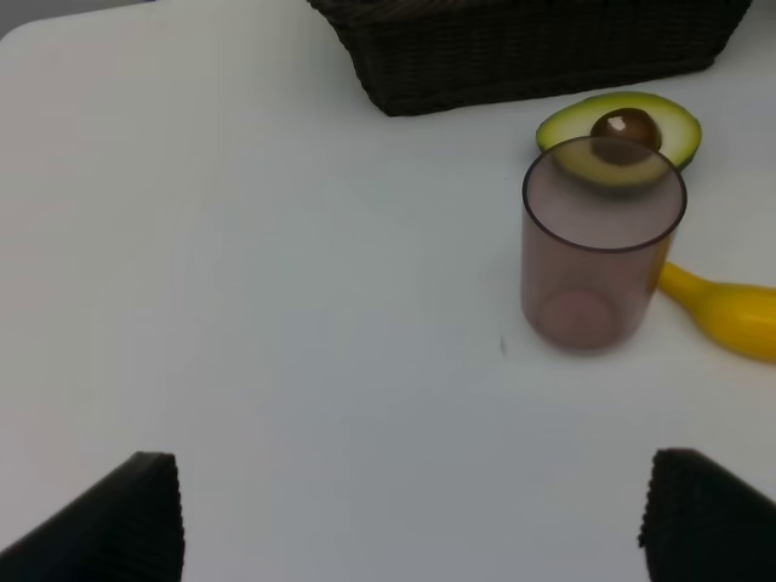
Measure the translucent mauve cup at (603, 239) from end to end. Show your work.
Physical size ≈ 10.4 cm
Edges: (601, 351), (606, 137)
Size in the image = √((606 - 601)² + (351 - 137)²) = 214 px
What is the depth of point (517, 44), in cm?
44.7
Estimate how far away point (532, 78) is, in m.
0.473
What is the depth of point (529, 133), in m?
0.467
